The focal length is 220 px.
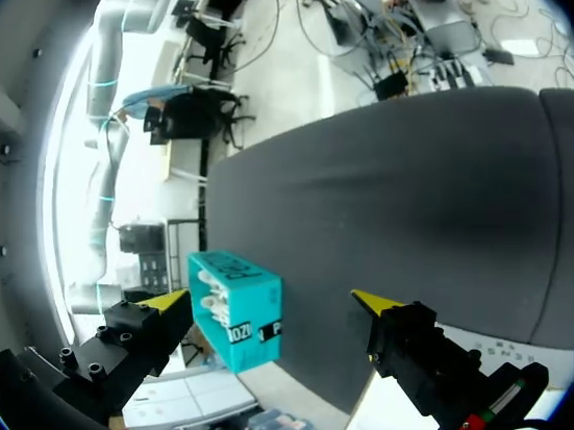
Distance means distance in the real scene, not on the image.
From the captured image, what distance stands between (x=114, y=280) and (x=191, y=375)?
180.9 centimetres

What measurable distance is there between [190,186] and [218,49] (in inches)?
85.97

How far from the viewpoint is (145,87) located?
8.083 ft

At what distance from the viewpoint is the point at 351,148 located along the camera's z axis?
398 mm

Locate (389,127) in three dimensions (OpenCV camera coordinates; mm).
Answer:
(179, -150, 331)

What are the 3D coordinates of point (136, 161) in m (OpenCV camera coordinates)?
(-2.121, -0.756, 2.539)

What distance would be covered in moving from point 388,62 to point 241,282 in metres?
1.213

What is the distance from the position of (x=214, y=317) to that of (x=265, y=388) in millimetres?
2237

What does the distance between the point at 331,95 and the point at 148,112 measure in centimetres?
157.7

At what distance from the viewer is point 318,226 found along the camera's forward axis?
472 millimetres

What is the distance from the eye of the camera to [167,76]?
104.63 inches

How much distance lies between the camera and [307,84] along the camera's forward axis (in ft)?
5.057

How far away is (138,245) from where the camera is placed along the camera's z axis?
2278 millimetres

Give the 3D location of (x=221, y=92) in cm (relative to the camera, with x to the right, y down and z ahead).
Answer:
(-78.6, -151.4, 231.5)

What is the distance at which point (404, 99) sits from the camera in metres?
0.299

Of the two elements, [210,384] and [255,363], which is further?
[210,384]

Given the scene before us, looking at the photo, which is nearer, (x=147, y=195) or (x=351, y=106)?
(x=351, y=106)

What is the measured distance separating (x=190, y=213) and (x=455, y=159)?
330.9 centimetres

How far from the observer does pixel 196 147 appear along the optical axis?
10.166 feet

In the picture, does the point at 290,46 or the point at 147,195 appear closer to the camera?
the point at 290,46

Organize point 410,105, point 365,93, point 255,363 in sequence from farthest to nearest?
1. point 365,93
2. point 255,363
3. point 410,105

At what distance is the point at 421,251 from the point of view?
296 mm

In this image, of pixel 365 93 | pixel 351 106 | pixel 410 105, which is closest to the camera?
pixel 410 105
